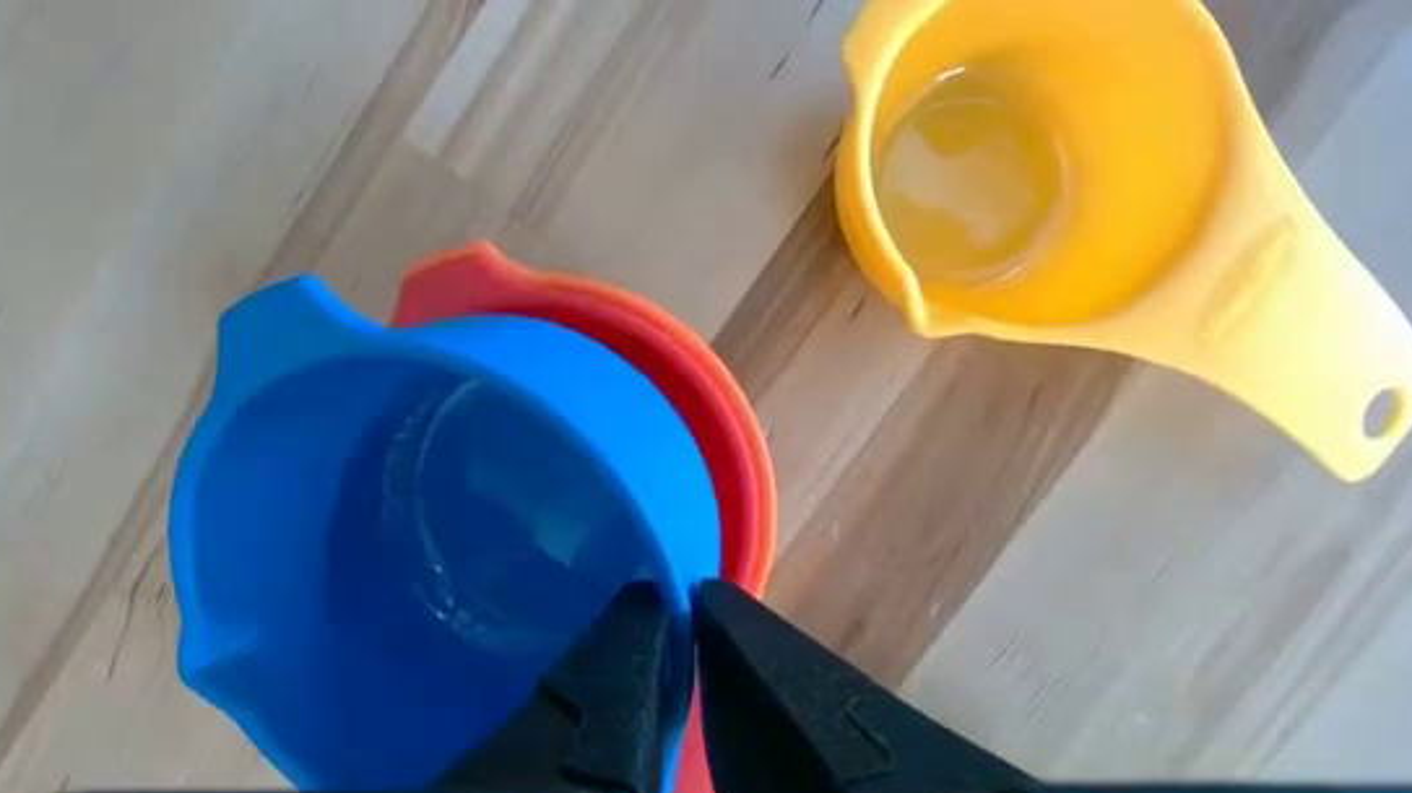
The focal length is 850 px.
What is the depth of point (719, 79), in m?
0.194
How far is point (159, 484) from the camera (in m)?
0.208
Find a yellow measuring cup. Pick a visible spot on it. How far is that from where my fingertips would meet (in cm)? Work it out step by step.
Where the fingertips would meet: pixel (690, 613), depth ≈ 10.9 cm
Yellow measuring cup: pixel (1077, 209), depth ≈ 18.7 cm
Forward = object depth - fingertip depth = 18.7 - 10.9 = 7.8 cm
Right of the fingertips ≈ 9.4 cm
Down from the fingertips ≈ -7.7 cm
Distance = sqrt(forward^2 + right^2 + down^2) = sqrt(7.8^2 + 9.4^2 + (-7.7)^2) = 14.4 cm
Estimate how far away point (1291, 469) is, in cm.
20.1
